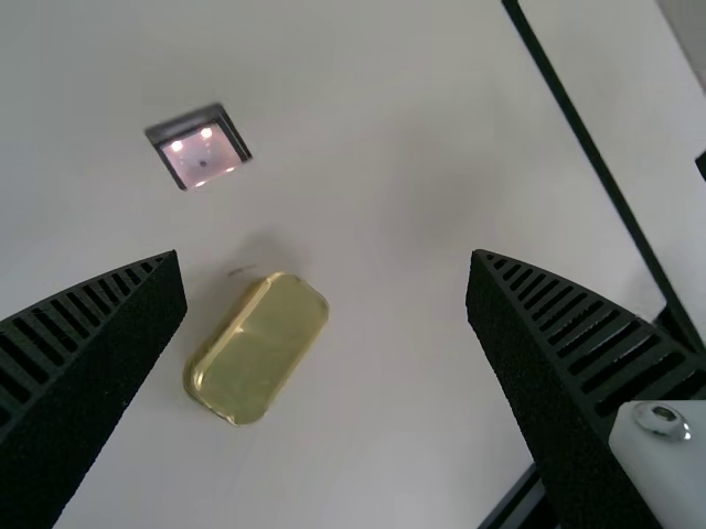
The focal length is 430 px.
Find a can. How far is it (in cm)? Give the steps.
Pixel: (259, 351)
Endpoints: (211, 409), (301, 279)
Apparent size = √((301 - 211)² + (409 - 279)²) = 158 px
True size ≈ 9.2 cm
Depth = focal length × true size / apparent size = 430 × 9.2 / 158 = 25.0 cm
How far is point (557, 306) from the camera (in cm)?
9.5
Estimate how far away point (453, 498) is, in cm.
35.1
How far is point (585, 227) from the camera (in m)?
0.475
